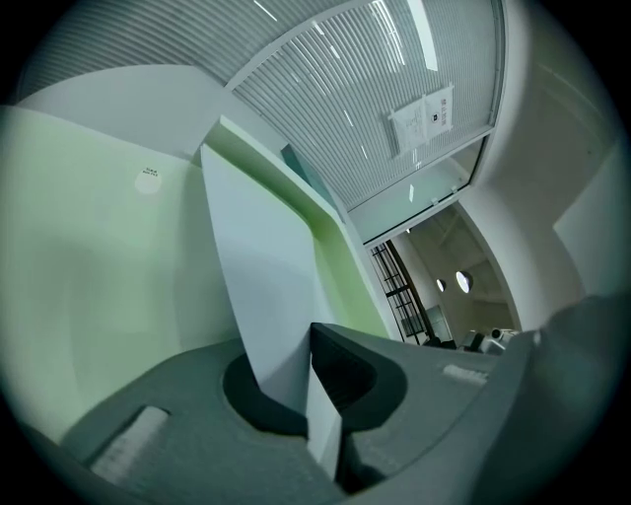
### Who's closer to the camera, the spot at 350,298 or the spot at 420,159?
The spot at 350,298

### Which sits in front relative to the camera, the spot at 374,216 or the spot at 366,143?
The spot at 366,143

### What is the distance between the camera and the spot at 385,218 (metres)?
1.528 m

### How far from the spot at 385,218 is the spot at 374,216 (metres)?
0.213 m

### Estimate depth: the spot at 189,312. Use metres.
0.065 m

